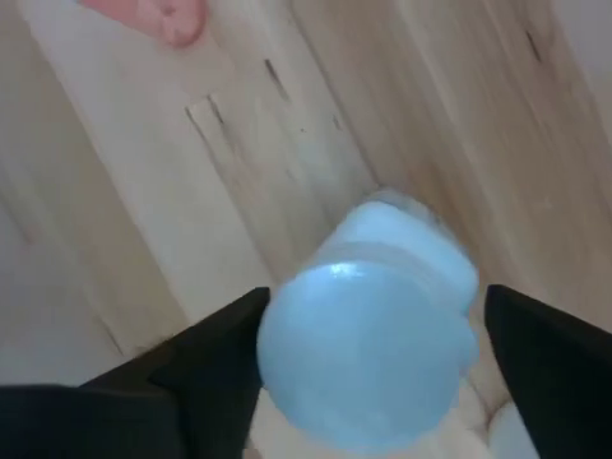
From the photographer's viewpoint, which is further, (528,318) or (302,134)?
(302,134)

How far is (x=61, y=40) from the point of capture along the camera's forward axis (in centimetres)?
17.5

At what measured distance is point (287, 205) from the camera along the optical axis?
16.2cm

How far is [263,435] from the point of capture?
18.2 centimetres

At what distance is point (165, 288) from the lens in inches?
7.15

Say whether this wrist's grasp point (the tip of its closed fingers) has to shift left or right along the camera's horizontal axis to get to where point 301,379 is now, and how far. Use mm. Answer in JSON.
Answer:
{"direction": "left", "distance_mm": 20}

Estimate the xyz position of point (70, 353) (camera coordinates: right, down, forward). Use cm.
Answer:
(-10.9, 5.8, 20.0)

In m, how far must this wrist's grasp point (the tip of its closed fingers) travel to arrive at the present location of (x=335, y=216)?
0.06

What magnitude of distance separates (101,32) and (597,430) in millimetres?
200

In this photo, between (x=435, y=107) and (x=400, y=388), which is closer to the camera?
(x=400, y=388)

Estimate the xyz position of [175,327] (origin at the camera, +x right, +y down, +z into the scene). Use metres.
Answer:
(-0.056, 0.042, 0.183)

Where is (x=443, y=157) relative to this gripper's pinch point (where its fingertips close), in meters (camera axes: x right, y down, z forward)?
(0.030, -0.046, 0.037)

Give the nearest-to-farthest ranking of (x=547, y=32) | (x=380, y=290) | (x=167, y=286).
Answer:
(x=380, y=290)
(x=547, y=32)
(x=167, y=286)

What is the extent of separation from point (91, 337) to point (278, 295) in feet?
0.51

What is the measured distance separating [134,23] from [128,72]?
0.060 ft

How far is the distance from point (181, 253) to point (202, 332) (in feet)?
0.34

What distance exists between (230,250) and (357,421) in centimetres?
10.7

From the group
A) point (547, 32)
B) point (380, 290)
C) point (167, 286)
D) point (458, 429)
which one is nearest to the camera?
point (380, 290)

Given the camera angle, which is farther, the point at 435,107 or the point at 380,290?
the point at 435,107

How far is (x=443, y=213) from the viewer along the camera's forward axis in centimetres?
14.8

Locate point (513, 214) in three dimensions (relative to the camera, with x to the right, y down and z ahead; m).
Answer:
(0.074, -0.005, 0.142)

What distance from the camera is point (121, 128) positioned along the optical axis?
0.572 feet

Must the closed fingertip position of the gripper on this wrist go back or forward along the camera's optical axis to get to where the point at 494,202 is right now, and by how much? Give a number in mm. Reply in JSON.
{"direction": "forward", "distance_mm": 35}

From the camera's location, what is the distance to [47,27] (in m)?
0.17

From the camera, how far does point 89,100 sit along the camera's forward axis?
0.18 meters

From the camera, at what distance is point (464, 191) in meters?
0.14

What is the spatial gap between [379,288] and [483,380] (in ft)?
0.36
